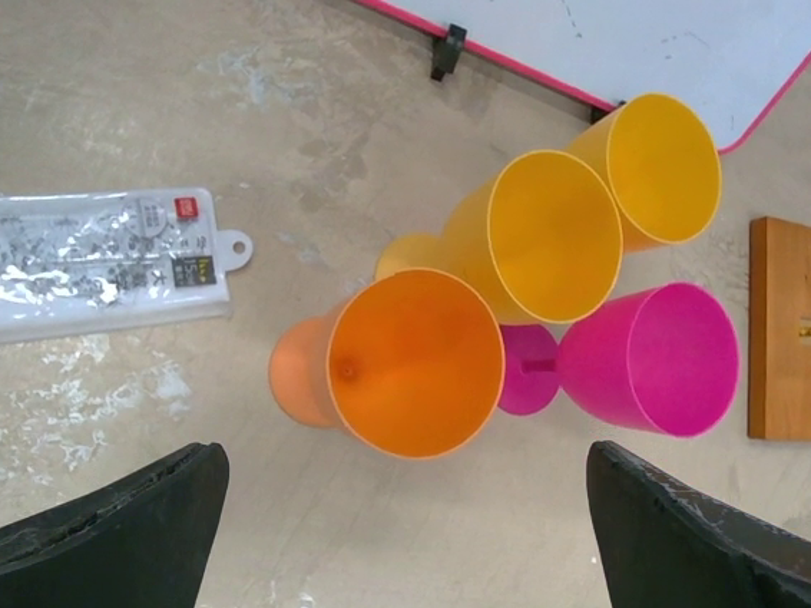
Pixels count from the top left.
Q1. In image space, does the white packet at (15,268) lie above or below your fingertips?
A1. above

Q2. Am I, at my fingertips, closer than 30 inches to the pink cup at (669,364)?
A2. yep

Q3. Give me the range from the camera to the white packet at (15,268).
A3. 13.4 inches

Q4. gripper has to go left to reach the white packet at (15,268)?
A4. yep

